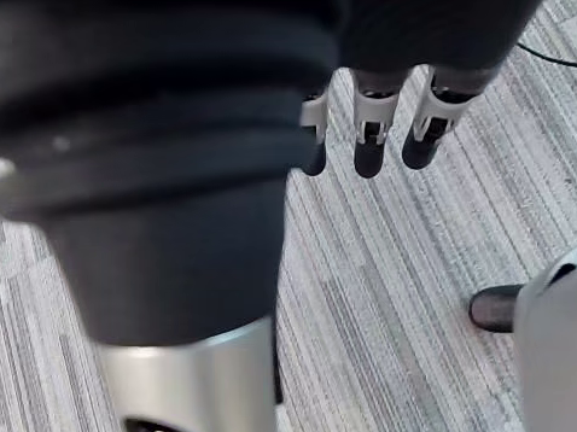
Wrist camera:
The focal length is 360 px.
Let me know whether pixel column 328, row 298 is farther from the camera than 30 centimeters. yes
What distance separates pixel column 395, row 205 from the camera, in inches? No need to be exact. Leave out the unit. 25
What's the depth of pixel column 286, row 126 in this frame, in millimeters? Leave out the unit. 54
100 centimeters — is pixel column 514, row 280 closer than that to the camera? yes
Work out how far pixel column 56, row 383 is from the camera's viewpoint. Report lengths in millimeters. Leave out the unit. 826
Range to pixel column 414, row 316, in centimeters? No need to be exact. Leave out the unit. 58
